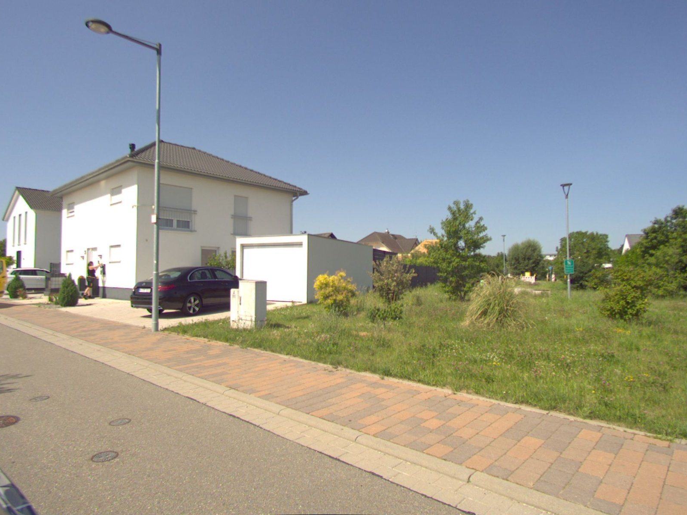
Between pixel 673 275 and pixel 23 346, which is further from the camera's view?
pixel 673 275

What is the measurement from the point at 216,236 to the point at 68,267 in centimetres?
1000

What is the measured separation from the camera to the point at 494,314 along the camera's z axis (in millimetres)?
9708

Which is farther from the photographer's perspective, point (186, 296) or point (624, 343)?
point (186, 296)

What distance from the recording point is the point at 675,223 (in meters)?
30.4

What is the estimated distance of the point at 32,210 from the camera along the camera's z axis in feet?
92.3

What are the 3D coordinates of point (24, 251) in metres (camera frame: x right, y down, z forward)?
(-23.20, -0.42, 30.32)

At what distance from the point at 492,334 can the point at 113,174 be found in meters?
18.1

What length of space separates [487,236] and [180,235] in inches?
546

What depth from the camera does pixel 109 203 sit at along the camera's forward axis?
2002 centimetres

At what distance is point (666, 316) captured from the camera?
41.1 feet

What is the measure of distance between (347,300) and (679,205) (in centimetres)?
2978

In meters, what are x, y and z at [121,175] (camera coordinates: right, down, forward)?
(-10.10, -3.64, 19.13)

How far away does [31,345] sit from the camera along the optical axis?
830 centimetres

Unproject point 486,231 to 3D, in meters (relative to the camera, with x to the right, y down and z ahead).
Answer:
(6.12, -1.11, 18.66)

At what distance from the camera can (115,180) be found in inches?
772

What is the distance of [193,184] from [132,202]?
9.59 feet

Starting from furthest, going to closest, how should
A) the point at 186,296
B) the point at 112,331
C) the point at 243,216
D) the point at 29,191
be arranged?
1. the point at 29,191
2. the point at 243,216
3. the point at 186,296
4. the point at 112,331

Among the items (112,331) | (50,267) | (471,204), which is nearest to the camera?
(112,331)

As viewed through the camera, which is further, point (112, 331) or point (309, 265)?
point (309, 265)

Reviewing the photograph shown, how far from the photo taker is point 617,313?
37.0 ft

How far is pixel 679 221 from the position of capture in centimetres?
3023

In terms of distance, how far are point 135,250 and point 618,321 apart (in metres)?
17.4
